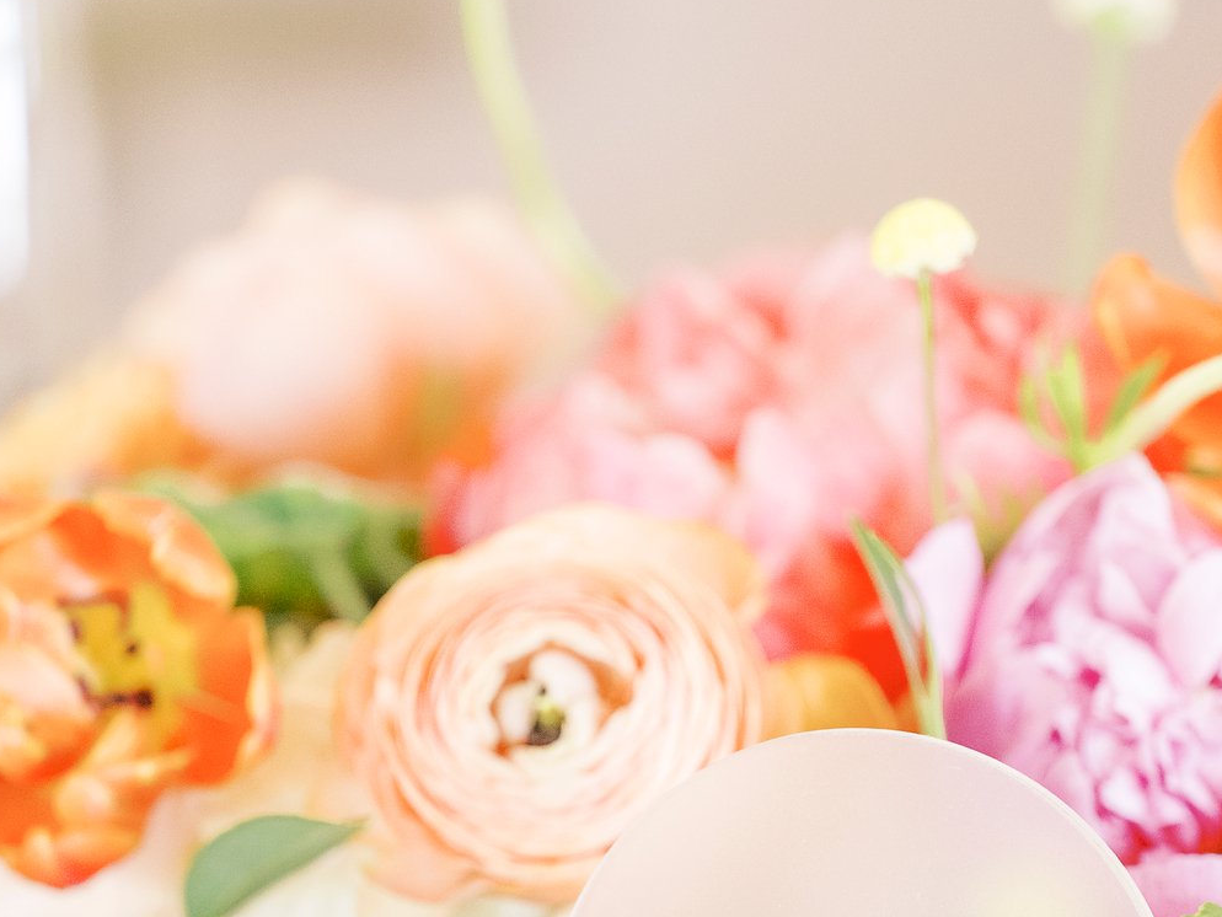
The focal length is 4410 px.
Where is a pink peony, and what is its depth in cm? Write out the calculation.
Location: (776, 427)
Edge pixels: (439, 477), (1012, 397)
Apparent size = √((1012 - 439)² + (477 - 397)²) = 579 px
True size ≈ 10.5 cm
Depth = focal length · true size / apparent size = 4410 · 10.5 / 579 = 80.0 cm
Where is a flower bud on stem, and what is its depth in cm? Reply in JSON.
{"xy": [484, 1], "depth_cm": 88.9}
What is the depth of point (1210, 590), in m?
0.718
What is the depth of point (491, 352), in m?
0.967
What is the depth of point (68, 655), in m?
0.757
